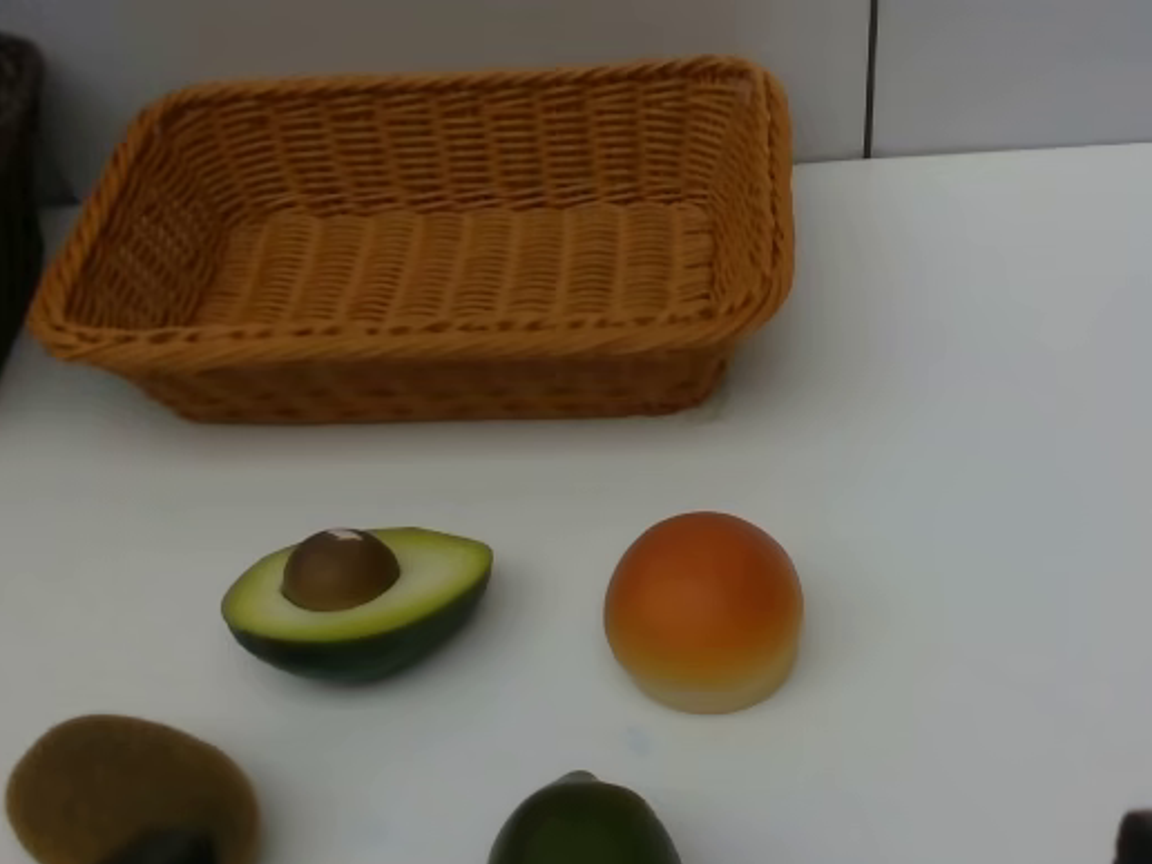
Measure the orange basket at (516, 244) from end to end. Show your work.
Physical span ≈ 29.8 cm
Endpoints: (49, 268), (792, 230)
Span in the image = √((792 − 49)² + (268 − 230)²) = 744 px
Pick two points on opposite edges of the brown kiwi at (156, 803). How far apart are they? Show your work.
Physical span ≈ 7.2 cm
Endpoints: (8, 789), (257, 814)
Span in the image = √((257 − 8)² + (814 − 789)²) = 250 px
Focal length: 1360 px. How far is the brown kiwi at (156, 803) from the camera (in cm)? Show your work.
Depth = focal length × physical span ÷ span in the image = 1360 × 7.2 ÷ 250 = 39.2 cm
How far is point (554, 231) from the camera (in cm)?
66.1
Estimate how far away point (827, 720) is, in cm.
45.4
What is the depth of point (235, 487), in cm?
54.8
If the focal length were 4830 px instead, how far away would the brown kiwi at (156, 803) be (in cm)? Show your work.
Depth = focal length × physical span ÷ span in the image = 4830 × 7.2 ÷ 250 = 139.1 cm
